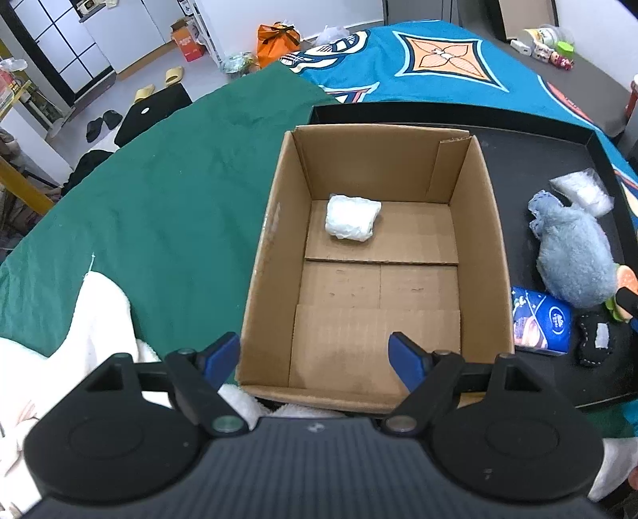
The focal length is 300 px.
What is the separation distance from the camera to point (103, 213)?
395mm

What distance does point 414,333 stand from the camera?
0.224 metres

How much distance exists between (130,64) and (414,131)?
2676mm

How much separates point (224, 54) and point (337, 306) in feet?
4.718

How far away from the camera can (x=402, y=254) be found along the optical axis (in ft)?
0.840

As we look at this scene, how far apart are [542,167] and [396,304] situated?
26.1 cm

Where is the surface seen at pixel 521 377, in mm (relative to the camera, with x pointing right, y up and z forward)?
(67, -36, 73)

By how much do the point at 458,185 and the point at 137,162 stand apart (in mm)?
480

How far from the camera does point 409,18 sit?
3.473ft

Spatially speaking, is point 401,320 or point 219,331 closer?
point 401,320

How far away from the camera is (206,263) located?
0.313 m

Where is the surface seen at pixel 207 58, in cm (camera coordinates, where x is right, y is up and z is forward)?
(-66.7, 130.4, 144.2)

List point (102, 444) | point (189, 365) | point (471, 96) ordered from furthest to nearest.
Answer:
point (471, 96) → point (189, 365) → point (102, 444)

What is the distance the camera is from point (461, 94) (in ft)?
1.139

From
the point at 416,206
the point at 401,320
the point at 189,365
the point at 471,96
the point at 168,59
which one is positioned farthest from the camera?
the point at 168,59

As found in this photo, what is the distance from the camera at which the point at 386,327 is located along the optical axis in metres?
0.233

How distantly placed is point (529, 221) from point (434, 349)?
17.8 centimetres

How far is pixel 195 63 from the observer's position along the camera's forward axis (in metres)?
1.455

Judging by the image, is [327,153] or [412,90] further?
[412,90]

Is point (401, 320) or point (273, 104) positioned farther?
point (273, 104)

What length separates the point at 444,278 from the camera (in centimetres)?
24.3

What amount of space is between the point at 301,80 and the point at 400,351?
457 millimetres

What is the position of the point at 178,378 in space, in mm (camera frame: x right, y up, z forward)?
(-40, -33, 77)
